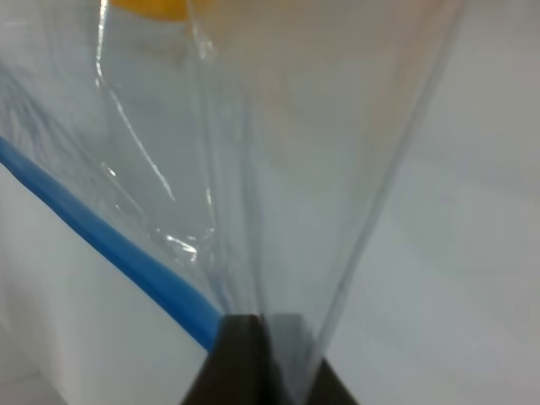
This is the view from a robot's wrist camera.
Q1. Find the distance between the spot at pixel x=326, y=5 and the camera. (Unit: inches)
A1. Close to 8.3 inches.

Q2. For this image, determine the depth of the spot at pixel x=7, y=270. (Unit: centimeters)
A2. 54.3 centimeters.

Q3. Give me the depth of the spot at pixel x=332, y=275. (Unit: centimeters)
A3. Approximately 23.0 centimeters.

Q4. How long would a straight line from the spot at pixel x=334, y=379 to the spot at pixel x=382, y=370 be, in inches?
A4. I get 5.2 inches.

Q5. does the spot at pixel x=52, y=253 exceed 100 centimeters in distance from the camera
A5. no

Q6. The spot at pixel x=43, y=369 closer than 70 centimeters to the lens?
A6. yes

